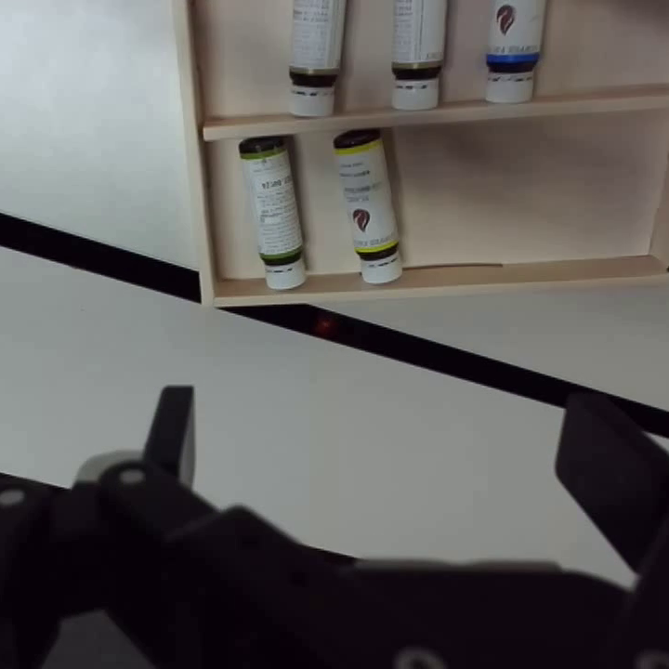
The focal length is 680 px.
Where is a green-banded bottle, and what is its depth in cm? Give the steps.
Location: (272, 205)
Endpoints: (262, 137), (286, 289)
Apparent span = √((286 - 262)² + (289 - 137)²) = 154 px
True span ≈ 8.0 cm
Distance = focal length · true span / apparent span = 680 · 8.0 / 154 = 35.3 cm
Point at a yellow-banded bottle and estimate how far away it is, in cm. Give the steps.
Location: (365, 200)
Endpoints: (355, 130), (382, 283)
Apparent span = √((382 - 355)² + (283 - 130)²) = 155 px
True span ≈ 8.1 cm
Distance = focal length · true span / apparent span = 680 · 8.1 / 155 = 35.5 cm
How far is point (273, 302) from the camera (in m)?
0.37
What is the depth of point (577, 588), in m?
0.09
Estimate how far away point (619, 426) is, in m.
0.14
